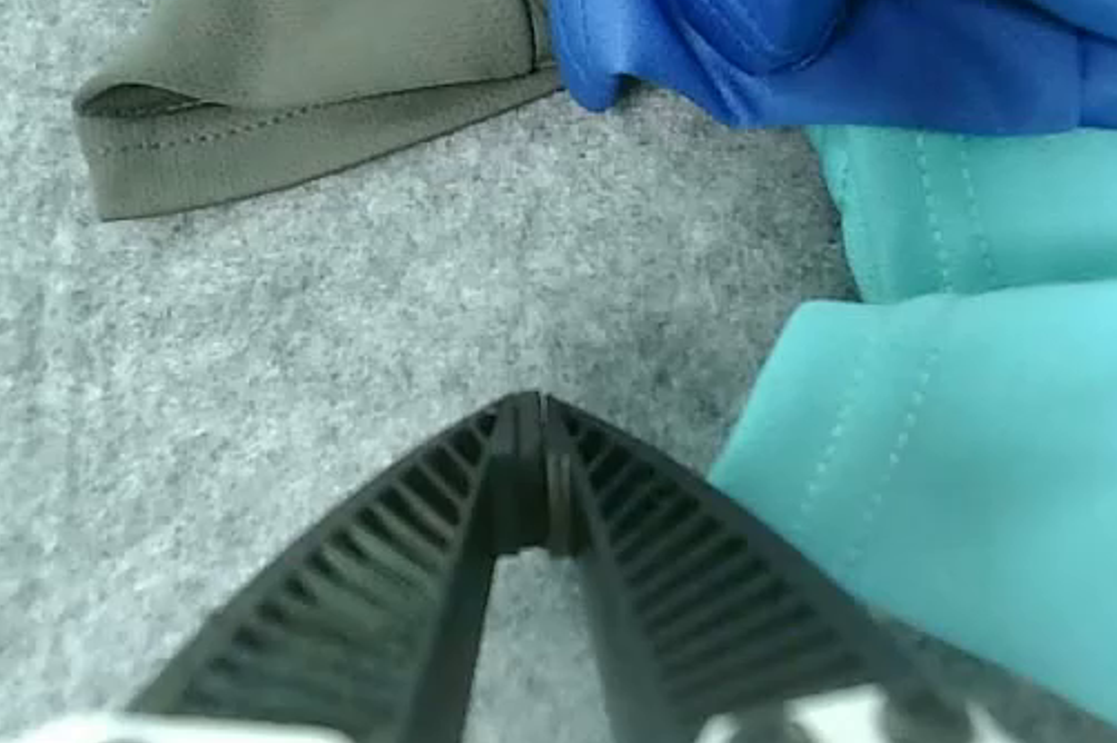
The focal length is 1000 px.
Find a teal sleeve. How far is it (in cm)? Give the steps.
Pixel: (1058, 472)
Opposite edges: (1006, 292), (1052, 688)
Apparent span = sqrt((1052 - 1006)^2 + (688 - 292)^2) = 399 px
True span: about 4.3 cm
Depth = focal length * true span / apparent span = 1000 * 4.3 / 399 = 10.8 cm
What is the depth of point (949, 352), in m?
0.117
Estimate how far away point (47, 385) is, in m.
0.158
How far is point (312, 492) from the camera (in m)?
0.152
